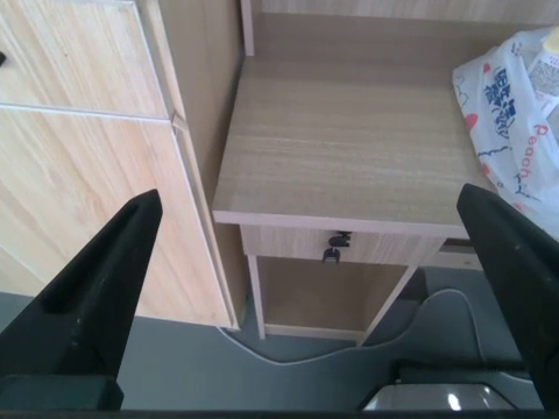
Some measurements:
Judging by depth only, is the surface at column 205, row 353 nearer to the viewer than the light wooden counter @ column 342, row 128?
no
